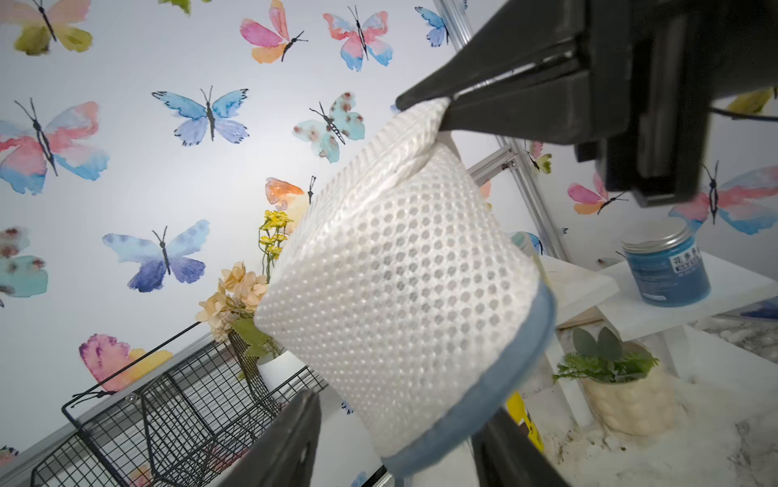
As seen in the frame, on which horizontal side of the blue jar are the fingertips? Left.
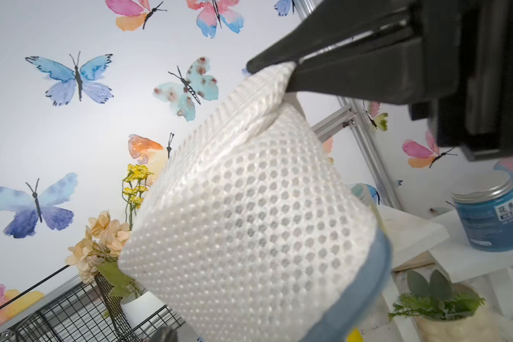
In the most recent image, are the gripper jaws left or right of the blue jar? Left.
